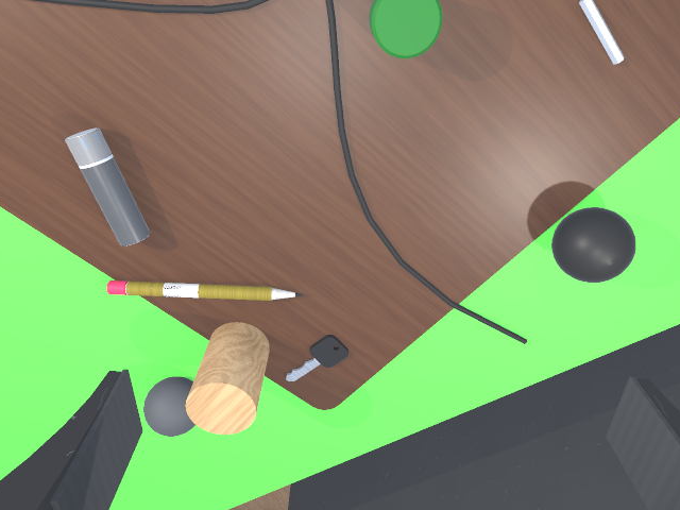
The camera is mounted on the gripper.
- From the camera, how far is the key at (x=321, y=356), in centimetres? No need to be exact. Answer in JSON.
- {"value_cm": 35}
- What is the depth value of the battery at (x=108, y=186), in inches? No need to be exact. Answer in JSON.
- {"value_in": 11}
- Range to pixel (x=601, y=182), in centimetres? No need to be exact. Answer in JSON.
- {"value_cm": 29}
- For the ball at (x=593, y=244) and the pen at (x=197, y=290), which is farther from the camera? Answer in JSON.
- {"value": "pen"}
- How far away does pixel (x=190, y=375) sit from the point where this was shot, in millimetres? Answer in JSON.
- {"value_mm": 360}
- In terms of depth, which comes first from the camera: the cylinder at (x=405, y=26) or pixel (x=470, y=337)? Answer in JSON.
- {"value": "cylinder at (x=405, y=26)"}
